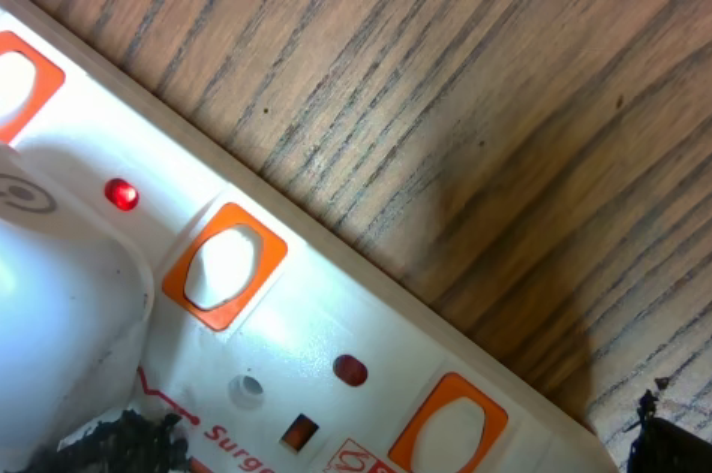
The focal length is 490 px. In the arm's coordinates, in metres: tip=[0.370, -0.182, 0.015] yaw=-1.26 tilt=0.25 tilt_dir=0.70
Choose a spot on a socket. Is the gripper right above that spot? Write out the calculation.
Socket: at (314, 324)
Going straight down, the gripper lands at: (399, 445)
Offset right in the picture ≈ -0.018 m
Offset up in the picture ≈ 0.024 m
Picture right, in the arm's axes = (cos(yaw), sin(yaw)) = (cos(-1.26), sin(-1.26)) = (0.306, -0.952)
Picture up, in the arm's axes = (-sin(yaw), cos(yaw)) = (0.952, 0.306)
Move = offset right · picture right + offset up · picture up = -0.018 · (0.306, -0.952) + 0.024 · (0.952, 0.306) = (0.017, 0.024) m
Target = tip + move = (0.370, -0.182) + (0.017, 0.024) = (0.387, -0.158) m
Distance to move = √(0.017² + 0.024²) = 0.029 m
Lined up (within 0.02 m)? 0.029 ≥ 0.02, so no
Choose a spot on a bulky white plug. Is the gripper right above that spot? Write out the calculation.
Bulky white plug: at (8, 324)
Going straight down, the gripper lands at: (399, 445)
Offset right in the picture ≈ -0.049 m
Offset up in the picture ≈ 0.033 m
Picture right, in the arm's axes = (cos(yaw), sin(yaw)) = (cos(-1.26), sin(-1.26)) = (0.306, -0.952)
Picture up, in the arm's axes = (-sin(yaw), cos(yaw)) = (0.952, 0.306)
Move = offset right · picture right + offset up · picture up = -0.049 · (0.306, -0.952) + 0.033 · (0.952, 0.306) = (0.016, 0.057) m
Target = tip + move = (0.370, -0.182) + (0.016, 0.057) = (0.386, -0.125) m
Distance to move = √(0.016² + 0.057²) = 0.059 m
Lined up (within 0.02 m)? 0.059 ≥ 0.02, so no
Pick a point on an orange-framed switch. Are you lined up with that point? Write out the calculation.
Orange-framed switch: at (225, 265)
Going straight down, the gripper lands at: (399, 445)
Offset right in the picture ≈ -0.034 m
Offset up in the picture ≈ 0.034 m
Picture right, in the arm's axes = (cos(yaw), sin(yaw)) = (cos(-1.26), sin(-1.26)) = (0.306, -0.952)
Picture up, in the arm's axes = (-sin(yaw), cos(yaw)) = (0.952, 0.306)
Move = offset right · picture right + offset up · picture up = -0.034 · (0.306, -0.952) + 0.034 · (0.952, 0.306) = (0.022, 0.043) m
Target = tip + move = (0.370, -0.182) + (0.022, 0.043) = (0.392, -0.139) m
Distance to move = √(0.022² + 0.043²) = 0.048 m
Lined up (within 0.02 m)? 0.048 ≥ 0.02, so no
